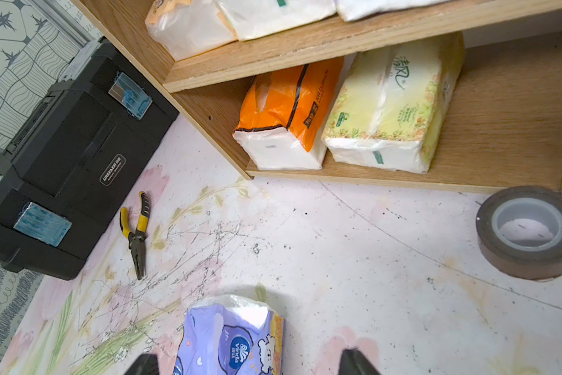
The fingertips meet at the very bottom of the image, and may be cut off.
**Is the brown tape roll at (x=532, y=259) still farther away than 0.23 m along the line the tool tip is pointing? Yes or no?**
no

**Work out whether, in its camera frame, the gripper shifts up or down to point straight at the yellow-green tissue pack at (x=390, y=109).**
It has to go up to point at the yellow-green tissue pack at (x=390, y=109).

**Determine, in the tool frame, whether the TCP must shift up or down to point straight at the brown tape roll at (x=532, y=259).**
In the gripper's frame, the vertical direction toward the brown tape roll at (x=532, y=259) is down.

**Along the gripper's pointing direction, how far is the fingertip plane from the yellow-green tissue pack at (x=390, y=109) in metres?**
Roughly 0.212 m.

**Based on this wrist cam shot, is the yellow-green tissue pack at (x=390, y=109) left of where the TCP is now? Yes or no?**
no

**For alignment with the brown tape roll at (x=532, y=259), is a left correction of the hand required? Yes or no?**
no

